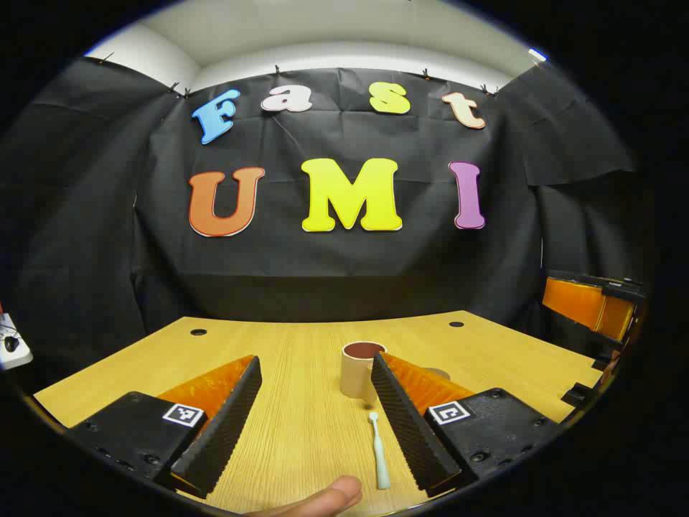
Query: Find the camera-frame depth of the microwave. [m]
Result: There isn't a microwave in this view.
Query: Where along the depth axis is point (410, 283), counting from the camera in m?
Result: ~0.746m
